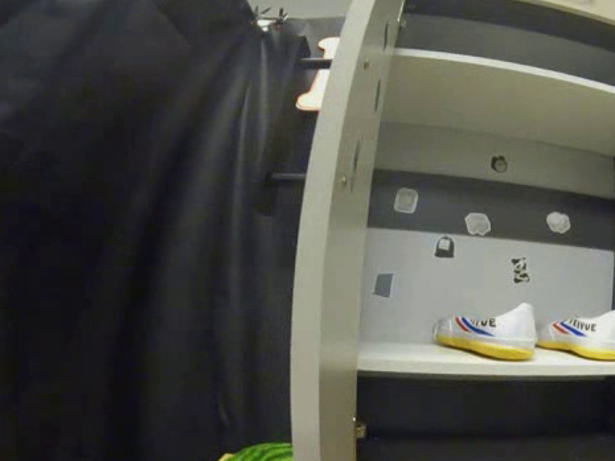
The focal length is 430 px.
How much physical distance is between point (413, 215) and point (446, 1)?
0.44 m

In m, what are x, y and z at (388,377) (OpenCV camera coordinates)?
(0.132, 0.289, 0.685)

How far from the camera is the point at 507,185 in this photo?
73.3cm

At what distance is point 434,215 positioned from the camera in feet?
2.46

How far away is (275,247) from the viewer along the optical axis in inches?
40.86

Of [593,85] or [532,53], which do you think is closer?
[593,85]

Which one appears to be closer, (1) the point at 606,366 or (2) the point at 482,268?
(1) the point at 606,366

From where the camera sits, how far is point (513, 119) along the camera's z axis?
660 millimetres

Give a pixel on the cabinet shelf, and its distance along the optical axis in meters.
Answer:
(409, 359), 0.433 meters

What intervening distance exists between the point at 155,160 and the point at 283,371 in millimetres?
623

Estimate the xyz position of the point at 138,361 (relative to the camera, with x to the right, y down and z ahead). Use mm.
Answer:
(-359, 265, 770)

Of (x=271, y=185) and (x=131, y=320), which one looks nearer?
(x=131, y=320)

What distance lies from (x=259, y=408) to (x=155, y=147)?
28.68 inches

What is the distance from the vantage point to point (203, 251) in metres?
1.00

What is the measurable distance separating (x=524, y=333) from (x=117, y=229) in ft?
2.29

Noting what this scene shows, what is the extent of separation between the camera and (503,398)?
0.63 metres

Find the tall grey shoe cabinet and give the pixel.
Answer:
(516, 99)

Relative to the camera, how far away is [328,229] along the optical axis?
215mm

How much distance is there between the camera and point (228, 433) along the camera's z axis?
98.2 centimetres
